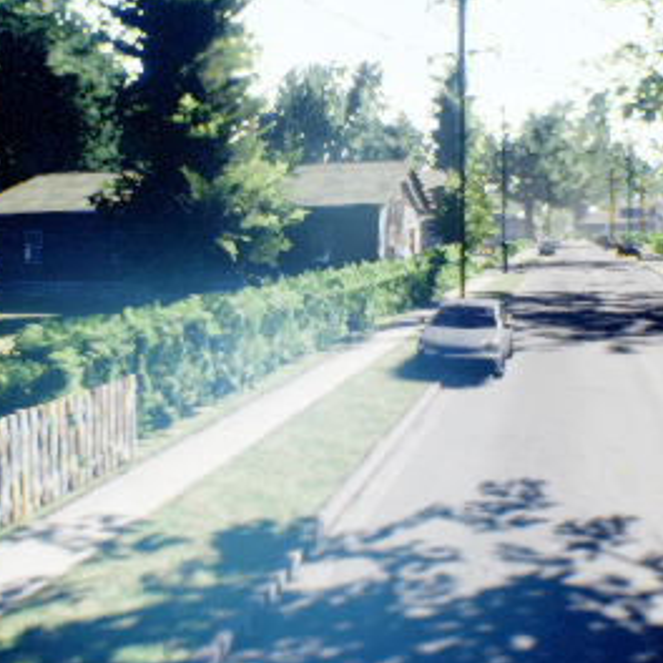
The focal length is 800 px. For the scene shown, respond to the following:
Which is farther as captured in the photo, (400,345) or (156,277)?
(156,277)

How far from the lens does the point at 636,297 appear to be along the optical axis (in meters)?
38.7

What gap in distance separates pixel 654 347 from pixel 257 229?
16006mm

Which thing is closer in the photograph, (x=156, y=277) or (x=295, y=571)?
(x=295, y=571)

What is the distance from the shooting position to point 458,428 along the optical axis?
14.0 meters

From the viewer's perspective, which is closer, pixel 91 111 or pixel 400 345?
pixel 400 345

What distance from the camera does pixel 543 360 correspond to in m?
20.9

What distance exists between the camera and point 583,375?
1869cm

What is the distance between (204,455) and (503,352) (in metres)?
8.62

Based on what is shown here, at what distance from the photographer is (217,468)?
450 inches

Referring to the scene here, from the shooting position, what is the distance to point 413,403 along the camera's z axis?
1550cm

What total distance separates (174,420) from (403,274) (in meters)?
19.6

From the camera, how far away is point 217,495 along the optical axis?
33.6ft

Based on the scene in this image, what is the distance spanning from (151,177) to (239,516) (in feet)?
81.5

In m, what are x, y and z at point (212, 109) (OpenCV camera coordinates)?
(-4.92, -9.21, 32.28)

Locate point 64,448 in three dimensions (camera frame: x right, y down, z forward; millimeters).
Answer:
(-3460, 1462, 10464)

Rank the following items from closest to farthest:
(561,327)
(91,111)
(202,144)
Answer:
(561,327) < (202,144) < (91,111)

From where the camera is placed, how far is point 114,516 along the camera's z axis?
378 inches

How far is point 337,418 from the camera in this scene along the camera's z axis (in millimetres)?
14341

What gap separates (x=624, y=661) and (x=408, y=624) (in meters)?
1.76

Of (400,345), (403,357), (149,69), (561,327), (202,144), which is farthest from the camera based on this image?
(149,69)

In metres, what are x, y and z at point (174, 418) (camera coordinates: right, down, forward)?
(-2.91, 1.53, 14.93)

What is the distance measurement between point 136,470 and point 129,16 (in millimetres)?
25668
